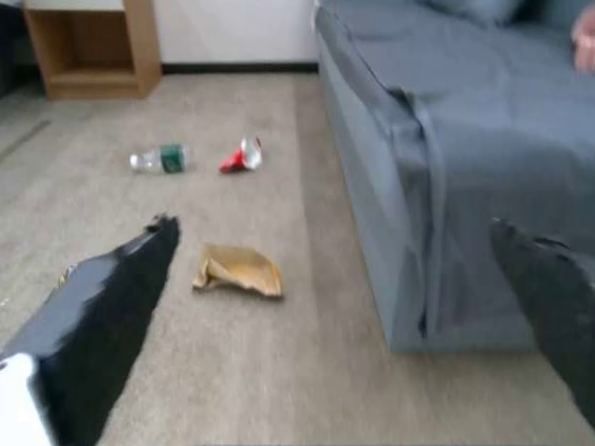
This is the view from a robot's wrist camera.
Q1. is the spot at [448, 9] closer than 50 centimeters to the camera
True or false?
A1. false

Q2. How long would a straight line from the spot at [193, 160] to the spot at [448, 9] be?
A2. 943 millimeters

